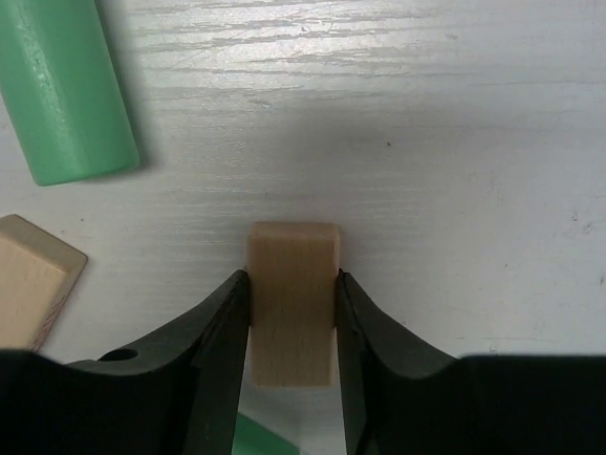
<question>closest to cam between the point at x=192, y=276 and the point at x=404, y=2? Use a full sentence.</question>
<answer>For the point at x=192, y=276 versus the point at x=404, y=2, closer to the camera is the point at x=404, y=2.</answer>
<question>Camera distance of the point at x=106, y=229? Roughly is fine. Use a full sentence.</question>
<answer>From the lens, the point at x=106, y=229 is about 14cm away.</answer>
<question>How far does the point at x=259, y=382 lie from the point of view of this shot? Roughly is fine. Use a full sentence.</question>
<answer>The camera sees the point at x=259, y=382 at a depth of 14cm.</answer>
<question>Find the depth of the point at x=331, y=13. Roughly is fine. Use a full sentence.</question>
<answer>The distance from the camera to the point at x=331, y=13 is 13cm.</answer>
<question>Is the gap between the camera and the point at x=207, y=202 smaller than 30cm? Reply YES or NO.</question>
<answer>YES</answer>
<question>Is the point at x=43, y=70 at less than 24cm from the camera? Reply YES or NO.</question>
<answer>YES</answer>
<question>What is the direct line distance between the point at x=259, y=382 and the point at x=331, y=13? Roughly is fine. Use a full sentence.</question>
<answer>As the crow flies, the point at x=259, y=382 to the point at x=331, y=13 is 12cm.</answer>
